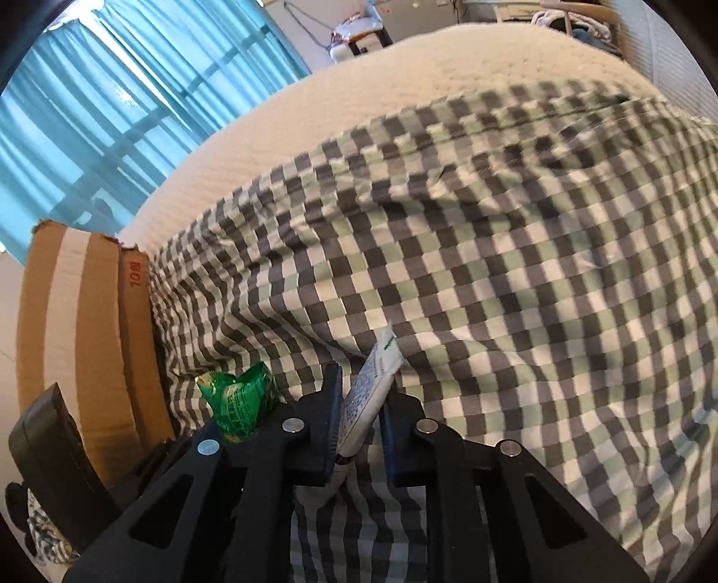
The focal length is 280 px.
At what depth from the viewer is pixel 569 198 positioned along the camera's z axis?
0.096 meters

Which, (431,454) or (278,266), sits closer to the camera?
(431,454)

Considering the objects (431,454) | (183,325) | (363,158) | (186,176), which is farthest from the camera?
(186,176)

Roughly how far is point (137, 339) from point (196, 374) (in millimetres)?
65

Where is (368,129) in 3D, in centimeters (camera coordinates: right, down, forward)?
(0.5, -9.4, 13.2)

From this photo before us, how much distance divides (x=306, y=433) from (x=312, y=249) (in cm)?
9.1

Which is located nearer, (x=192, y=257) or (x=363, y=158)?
(x=363, y=158)

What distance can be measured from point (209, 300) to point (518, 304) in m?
0.194

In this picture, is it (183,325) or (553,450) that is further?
(183,325)

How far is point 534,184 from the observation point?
10.4cm

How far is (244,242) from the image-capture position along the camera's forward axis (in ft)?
0.512

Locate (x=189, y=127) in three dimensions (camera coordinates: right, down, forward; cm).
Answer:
(-121.9, -124.9, 142.9)

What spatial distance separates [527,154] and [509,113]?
0.025 m

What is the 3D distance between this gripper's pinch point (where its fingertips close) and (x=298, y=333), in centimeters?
4.3

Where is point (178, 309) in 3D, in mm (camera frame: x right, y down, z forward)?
(-154, 8, 201)

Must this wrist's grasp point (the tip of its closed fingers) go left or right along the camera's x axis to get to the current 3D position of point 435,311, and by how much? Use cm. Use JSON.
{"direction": "right", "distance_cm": 3.6}

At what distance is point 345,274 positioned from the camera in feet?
0.447

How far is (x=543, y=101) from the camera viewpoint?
9.0cm

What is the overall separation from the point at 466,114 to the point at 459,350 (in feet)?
0.386

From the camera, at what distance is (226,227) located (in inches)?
6.36

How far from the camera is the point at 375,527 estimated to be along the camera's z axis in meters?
0.107

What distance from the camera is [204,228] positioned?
0.177 metres

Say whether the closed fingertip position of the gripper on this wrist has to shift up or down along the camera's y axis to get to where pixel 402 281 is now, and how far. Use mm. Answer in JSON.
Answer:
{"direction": "up", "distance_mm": 46}

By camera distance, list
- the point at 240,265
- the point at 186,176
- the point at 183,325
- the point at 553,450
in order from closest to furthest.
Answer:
the point at 553,450 < the point at 240,265 < the point at 183,325 < the point at 186,176

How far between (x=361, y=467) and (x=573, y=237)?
0.491 feet

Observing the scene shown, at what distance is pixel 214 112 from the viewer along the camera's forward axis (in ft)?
4.874

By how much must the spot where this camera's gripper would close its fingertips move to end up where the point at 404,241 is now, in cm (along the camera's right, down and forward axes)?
(2.1, -6.5, 0.1)
